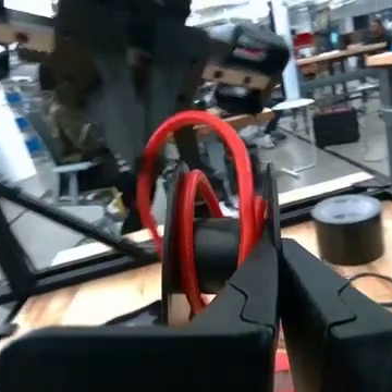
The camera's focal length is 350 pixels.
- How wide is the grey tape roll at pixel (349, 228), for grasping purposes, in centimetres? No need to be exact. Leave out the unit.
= 10
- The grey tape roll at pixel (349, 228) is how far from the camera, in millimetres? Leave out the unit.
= 509
